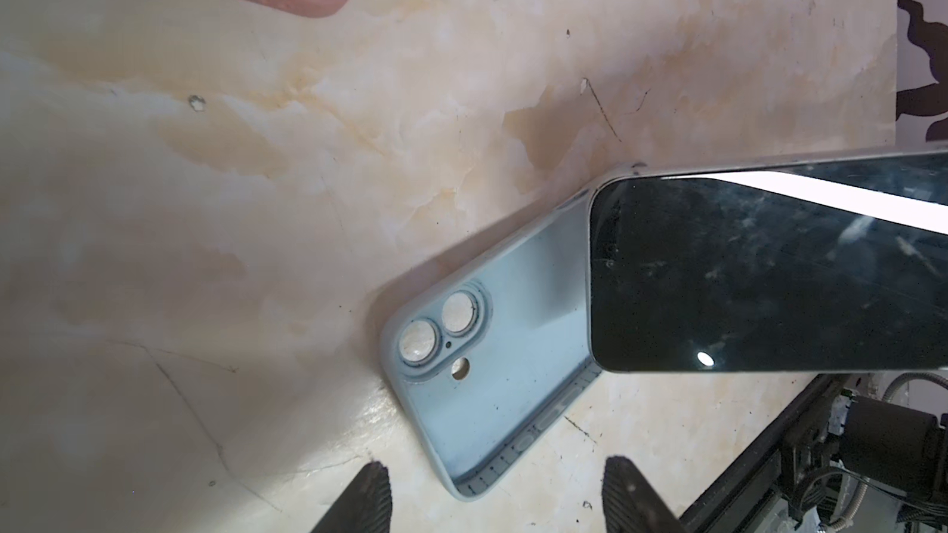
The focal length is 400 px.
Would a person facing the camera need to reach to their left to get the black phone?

yes

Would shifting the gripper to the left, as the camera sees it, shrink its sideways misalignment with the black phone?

no

